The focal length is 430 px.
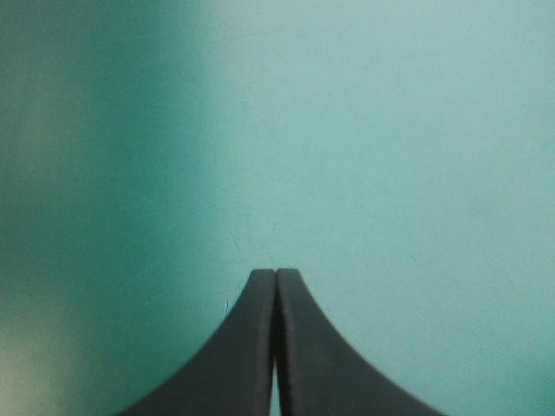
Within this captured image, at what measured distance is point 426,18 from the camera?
17.23 inches

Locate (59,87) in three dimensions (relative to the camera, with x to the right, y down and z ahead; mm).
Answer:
(-174, -81, 352)

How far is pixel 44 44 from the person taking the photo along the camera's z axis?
0.364 metres

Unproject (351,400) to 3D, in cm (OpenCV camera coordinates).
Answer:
(1.1, 3.0, 6.1)

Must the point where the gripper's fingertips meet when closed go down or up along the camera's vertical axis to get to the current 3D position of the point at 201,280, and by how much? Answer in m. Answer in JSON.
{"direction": "down", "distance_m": 0.037}

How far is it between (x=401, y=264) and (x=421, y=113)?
0.473 ft

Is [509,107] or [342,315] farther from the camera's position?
[509,107]

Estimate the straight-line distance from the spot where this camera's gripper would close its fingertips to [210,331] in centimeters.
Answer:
20.0

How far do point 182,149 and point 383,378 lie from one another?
0.300 meters

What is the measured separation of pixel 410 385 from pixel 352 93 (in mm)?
244

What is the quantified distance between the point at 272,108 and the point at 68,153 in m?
0.168

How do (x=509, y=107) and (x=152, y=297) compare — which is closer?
(x=152, y=297)

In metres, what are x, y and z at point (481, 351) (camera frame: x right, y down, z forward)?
(0.156, 0.124, 0.326)

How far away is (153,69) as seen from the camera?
370 millimetres

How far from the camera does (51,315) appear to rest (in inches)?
11.45

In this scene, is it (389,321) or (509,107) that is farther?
(509,107)

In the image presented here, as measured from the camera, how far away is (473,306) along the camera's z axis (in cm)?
33.8

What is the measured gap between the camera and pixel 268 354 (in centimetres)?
8.2

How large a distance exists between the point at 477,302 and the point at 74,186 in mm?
323

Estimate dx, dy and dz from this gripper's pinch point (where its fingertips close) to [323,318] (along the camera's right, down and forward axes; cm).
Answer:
(0.9, -0.4, -3.0)

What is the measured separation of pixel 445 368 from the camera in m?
0.317

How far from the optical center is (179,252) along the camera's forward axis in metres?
0.318

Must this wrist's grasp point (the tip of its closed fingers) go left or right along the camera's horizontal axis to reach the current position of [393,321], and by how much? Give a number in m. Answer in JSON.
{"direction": "right", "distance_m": 0.088}

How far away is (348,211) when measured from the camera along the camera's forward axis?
351 millimetres

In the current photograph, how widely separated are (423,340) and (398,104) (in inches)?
8.04
